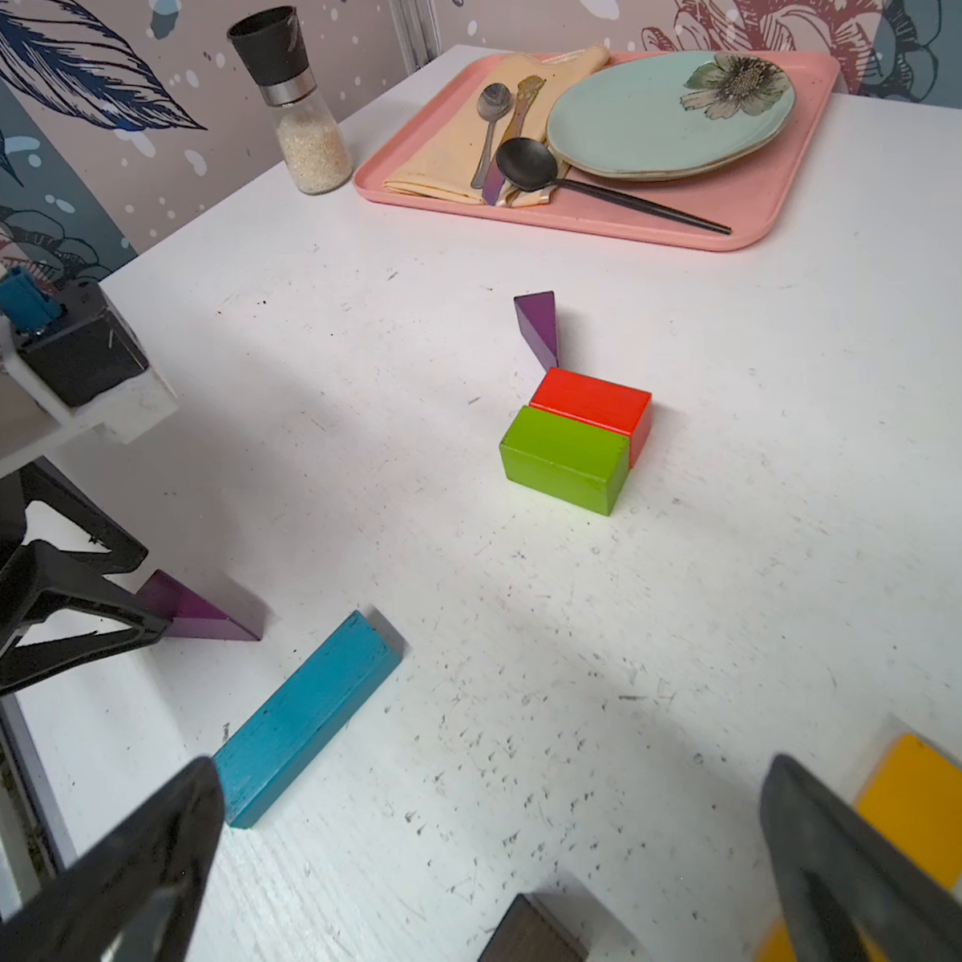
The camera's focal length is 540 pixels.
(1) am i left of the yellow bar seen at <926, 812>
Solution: yes
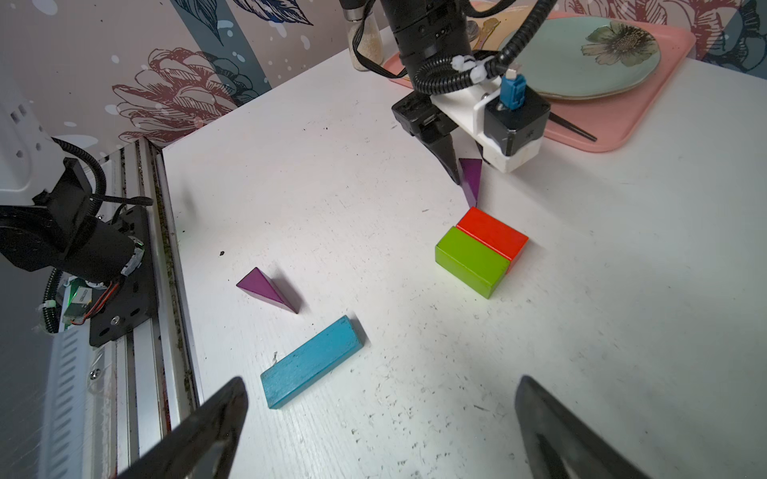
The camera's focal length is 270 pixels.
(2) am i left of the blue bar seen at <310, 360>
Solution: no
